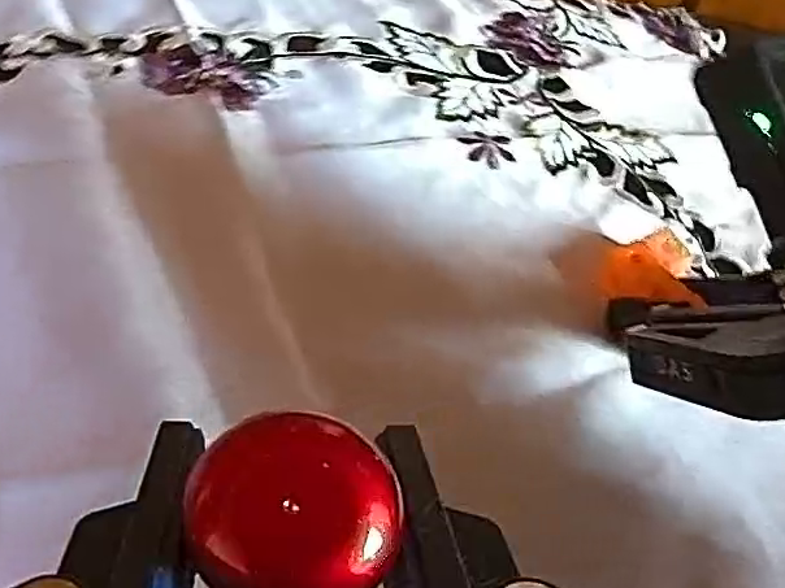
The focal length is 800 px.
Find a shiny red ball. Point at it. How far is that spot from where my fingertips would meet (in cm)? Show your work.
Where the fingertips would meet: at (282, 445), depth ≈ 13.1 cm
Shiny red ball: at (293, 510), depth ≈ 8.7 cm
Ahead = object depth - fingertip depth = 8.7 - 13.1 = -4.4 cm
Right of the fingertips ≈ 0.1 cm
Down from the fingertips ≈ -0.4 cm
Straight-line distance = √(ahead² + right² + down²) = √((-4.4)² + 0.1² + (-0.4)²) = 4.4 cm
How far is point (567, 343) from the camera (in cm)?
29.4
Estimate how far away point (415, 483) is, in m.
0.100
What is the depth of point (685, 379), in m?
0.215
